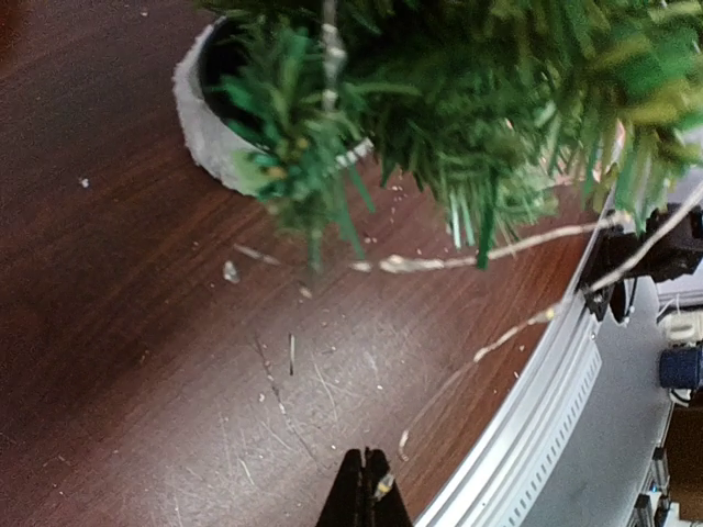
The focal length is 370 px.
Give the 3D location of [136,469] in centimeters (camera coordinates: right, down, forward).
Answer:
(-11.9, 10.3, 15.3)

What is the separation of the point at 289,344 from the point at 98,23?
0.829 feet

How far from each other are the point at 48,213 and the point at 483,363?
0.32 m

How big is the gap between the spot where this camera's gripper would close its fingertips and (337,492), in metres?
0.03

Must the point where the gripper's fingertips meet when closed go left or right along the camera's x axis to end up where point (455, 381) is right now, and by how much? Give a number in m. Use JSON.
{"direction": "right", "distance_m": 0.071}

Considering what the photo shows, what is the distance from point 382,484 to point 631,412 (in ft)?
1.96

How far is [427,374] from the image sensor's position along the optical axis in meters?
0.26

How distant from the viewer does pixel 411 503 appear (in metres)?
0.23

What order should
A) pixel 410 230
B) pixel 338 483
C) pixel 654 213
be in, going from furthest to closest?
pixel 654 213 > pixel 410 230 > pixel 338 483

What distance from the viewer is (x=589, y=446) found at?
373 millimetres

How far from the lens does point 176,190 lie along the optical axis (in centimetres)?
18.7

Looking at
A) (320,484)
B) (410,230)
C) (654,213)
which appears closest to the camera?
(320,484)

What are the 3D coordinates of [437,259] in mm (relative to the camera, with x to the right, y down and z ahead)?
(58, -11, 279)

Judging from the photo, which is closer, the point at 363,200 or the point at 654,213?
the point at 363,200

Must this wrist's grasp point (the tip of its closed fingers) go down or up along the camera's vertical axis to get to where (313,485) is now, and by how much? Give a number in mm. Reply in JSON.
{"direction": "down", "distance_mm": 77}

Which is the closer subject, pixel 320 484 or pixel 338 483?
pixel 338 483

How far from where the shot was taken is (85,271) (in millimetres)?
156

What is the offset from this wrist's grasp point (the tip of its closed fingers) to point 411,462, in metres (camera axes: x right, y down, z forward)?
(0.034, 0.081, 0.147)

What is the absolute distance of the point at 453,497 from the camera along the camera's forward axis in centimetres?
25.4

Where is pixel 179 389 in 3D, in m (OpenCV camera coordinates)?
(-0.096, 0.061, 0.174)

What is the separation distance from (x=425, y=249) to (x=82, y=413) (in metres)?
0.25

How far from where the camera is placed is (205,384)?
18.1cm

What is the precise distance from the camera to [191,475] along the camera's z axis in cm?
16.7

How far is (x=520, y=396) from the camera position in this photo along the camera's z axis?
0.31 metres

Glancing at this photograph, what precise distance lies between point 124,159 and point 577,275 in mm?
459

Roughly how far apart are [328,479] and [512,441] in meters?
0.18

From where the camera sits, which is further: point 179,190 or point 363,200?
point 363,200
